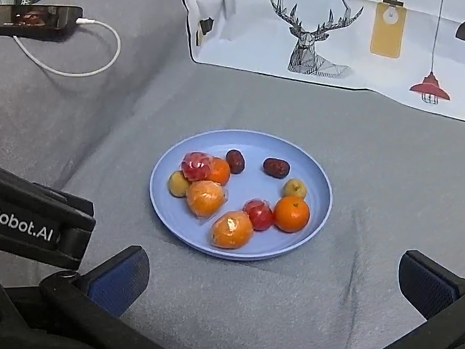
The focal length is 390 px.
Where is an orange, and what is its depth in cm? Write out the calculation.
Position in the image: (291, 211)
Opposite edges: (273, 214), (309, 214)
Apparent size = 309 − 273 = 36 px
Physical size ≈ 3.7 cm
Distance from the camera = focal length × physical size ÷ apparent size = 390 × 3.7 ÷ 36 = 40.1 cm
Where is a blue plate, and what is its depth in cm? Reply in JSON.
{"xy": [256, 146], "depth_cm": 49.1}
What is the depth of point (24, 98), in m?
0.33
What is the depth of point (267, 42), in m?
0.74
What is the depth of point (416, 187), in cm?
47.9
